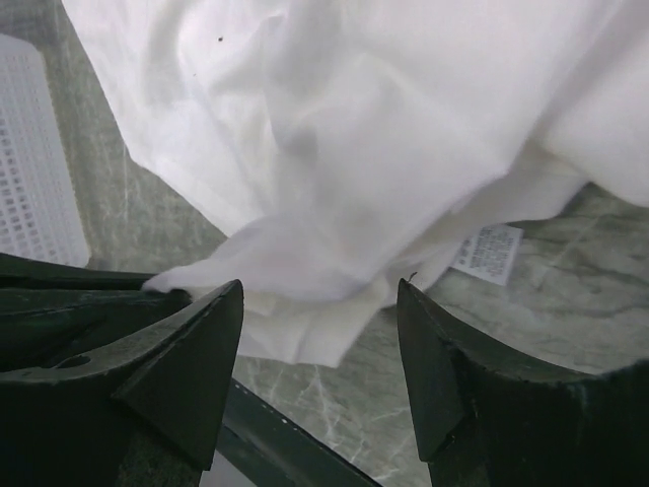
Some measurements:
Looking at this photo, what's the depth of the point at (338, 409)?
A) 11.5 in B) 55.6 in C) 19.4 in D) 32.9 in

A

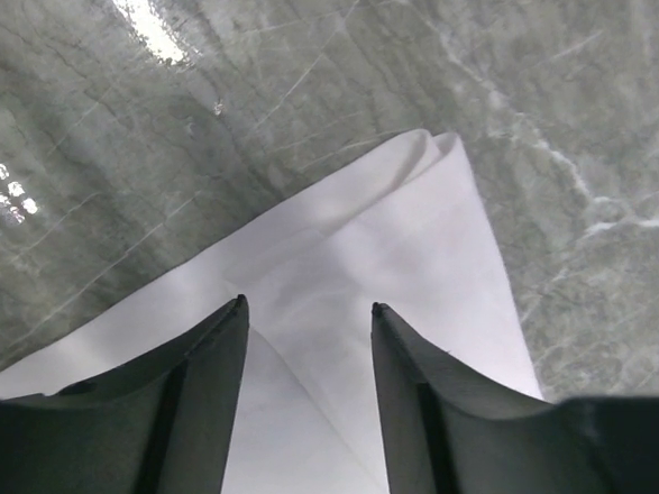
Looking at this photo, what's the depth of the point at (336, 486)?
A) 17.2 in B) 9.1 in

B

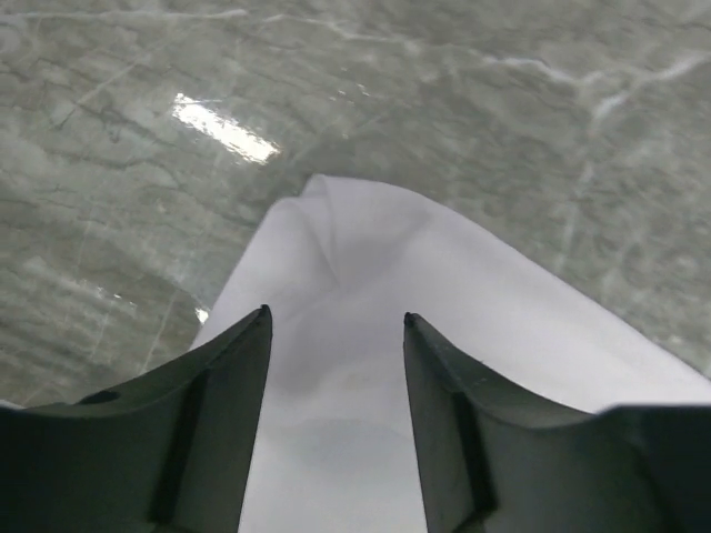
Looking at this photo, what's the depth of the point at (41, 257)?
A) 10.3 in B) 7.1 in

B

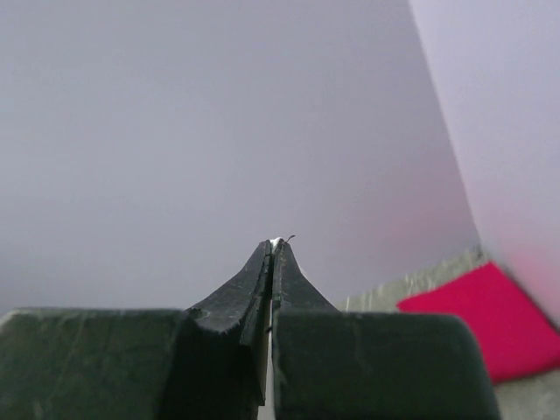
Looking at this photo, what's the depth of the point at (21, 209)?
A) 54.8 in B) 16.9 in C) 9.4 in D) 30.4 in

D

